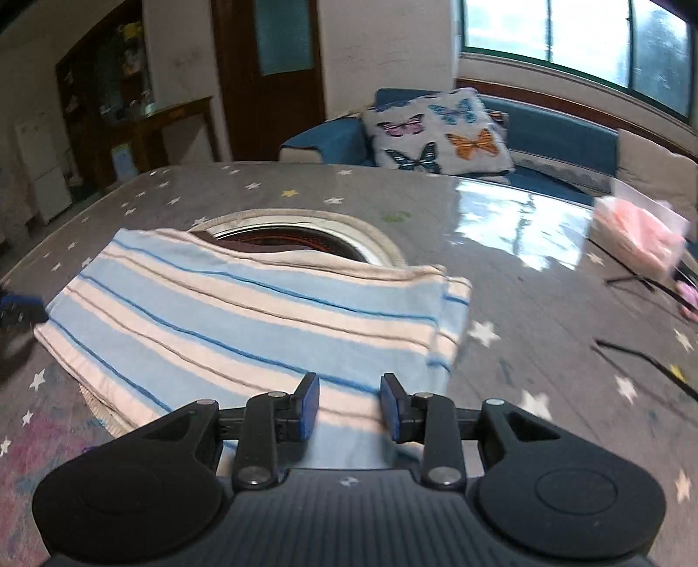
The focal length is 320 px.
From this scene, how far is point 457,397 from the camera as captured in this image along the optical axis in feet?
0.604

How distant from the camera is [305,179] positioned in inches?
18.75

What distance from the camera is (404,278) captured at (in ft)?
0.855

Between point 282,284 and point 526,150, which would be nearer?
point 282,284

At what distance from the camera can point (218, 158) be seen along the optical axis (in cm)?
235.1

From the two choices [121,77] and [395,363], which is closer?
[395,363]

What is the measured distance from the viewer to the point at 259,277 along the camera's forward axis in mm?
285

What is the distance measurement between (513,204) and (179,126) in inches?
112.68

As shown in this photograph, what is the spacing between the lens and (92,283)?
11.33 inches

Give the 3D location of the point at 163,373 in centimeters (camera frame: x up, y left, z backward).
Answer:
(-5.2, 13.5, -20.3)

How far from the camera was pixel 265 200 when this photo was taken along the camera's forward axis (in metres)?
0.426

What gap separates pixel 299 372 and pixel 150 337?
138mm

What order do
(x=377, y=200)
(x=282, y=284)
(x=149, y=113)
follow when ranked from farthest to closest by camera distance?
1. (x=149, y=113)
2. (x=377, y=200)
3. (x=282, y=284)

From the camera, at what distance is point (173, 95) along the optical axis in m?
2.036

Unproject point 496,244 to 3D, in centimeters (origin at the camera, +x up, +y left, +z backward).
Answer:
(6.0, -15.6, -31.3)

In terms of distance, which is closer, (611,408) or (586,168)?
(611,408)

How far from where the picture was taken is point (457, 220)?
0.354 m

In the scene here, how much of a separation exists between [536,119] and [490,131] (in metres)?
0.350

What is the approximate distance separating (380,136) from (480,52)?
4.518 ft

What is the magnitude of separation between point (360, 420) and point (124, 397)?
6.60 inches

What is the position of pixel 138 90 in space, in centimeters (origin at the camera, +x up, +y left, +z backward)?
(213.7, 212.6, -222.4)

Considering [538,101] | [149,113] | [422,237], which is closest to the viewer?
[422,237]

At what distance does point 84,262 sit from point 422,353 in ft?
1.526
